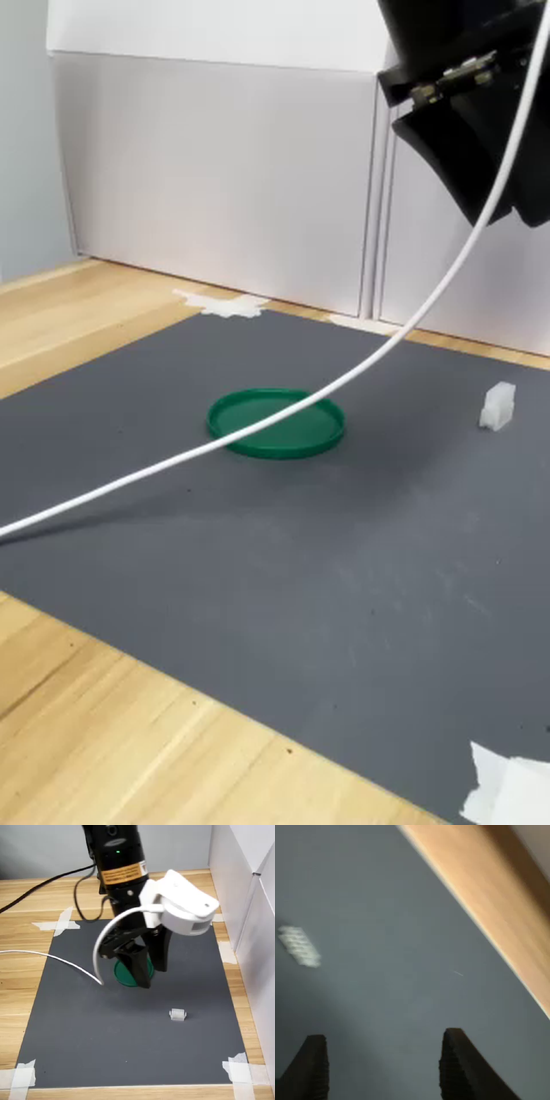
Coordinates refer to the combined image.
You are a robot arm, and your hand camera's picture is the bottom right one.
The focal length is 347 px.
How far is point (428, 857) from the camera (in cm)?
26.1
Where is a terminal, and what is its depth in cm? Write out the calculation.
Position in the image: (299, 946)
Edges: (283, 925), (314, 968)
Apparent span = sqrt((314 - 283)**2 + (968 - 925)**2) = 53 px
Actual span ~ 3.6 cm
Distance = focal length * actual span / apparent span = 347 * 3.6 / 53 = 23.6 cm
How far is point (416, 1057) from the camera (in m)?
0.270
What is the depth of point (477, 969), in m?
0.277
